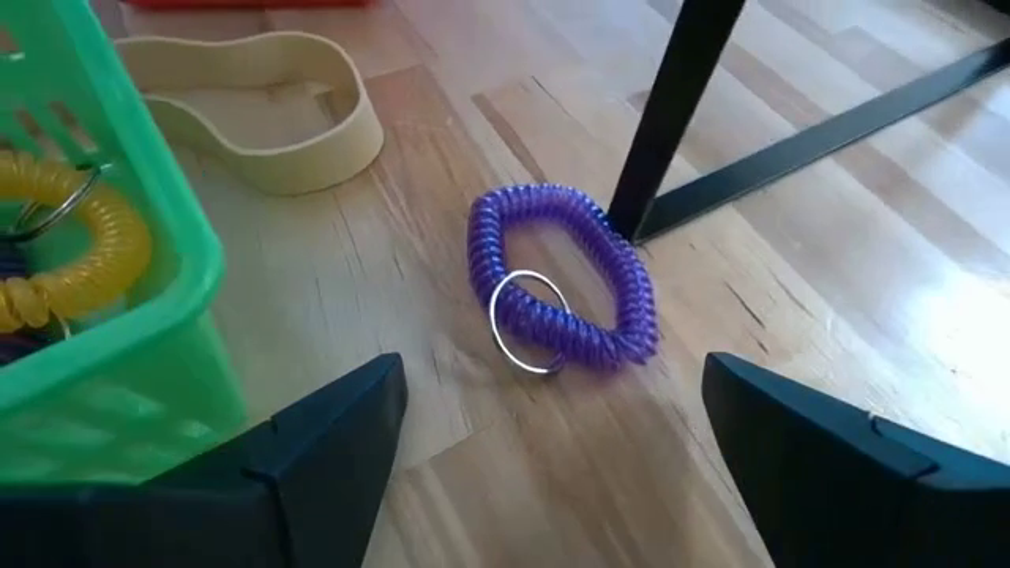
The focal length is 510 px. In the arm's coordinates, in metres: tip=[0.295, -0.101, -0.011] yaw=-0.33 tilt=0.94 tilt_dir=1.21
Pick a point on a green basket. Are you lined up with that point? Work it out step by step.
Green basket: pixel (109, 341)
Spot straight below the gripper: (561, 383)
Offset right in the image ~ -0.055 m
Offset up in the image ~ -0.021 m (measured parallel to the ground, though from here the point appears above the landing spot)
Image right, in the arm's axes = (cos(yaw), sin(yaw)) = (cos(-0.33), sin(-0.33)) = (0.946, -0.324)
Image up, in the arm's axes = (-sin(yaw), cos(yaw)) = (0.324, 0.946)
Move = offset right * image right + offset up * image up = -0.055 * (0.946, -0.324) + (-0.021) * (0.324, 0.946) = (-0.059, -0.002) m
Target = tip + move = (0.295, -0.101) + (-0.059, -0.002) = (0.236, -0.103) m
Length of the move = sqrt((-0.059)**2 + (-0.002)**2) = 0.059 m
Lined up (within 0.02 m)? 0.059 >= 0.02, so no
